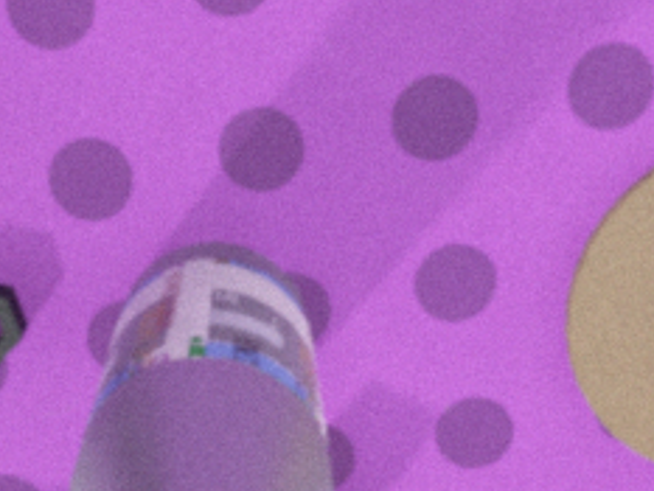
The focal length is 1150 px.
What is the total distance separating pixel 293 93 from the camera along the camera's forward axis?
27.5cm

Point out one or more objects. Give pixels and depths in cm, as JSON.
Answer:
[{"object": "bottle", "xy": [203, 483], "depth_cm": 18.1}]

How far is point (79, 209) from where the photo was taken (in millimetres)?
279

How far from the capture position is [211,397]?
0.642 feet

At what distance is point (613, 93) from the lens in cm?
28.0

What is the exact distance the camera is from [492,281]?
11.48 inches

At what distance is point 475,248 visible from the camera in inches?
11.37
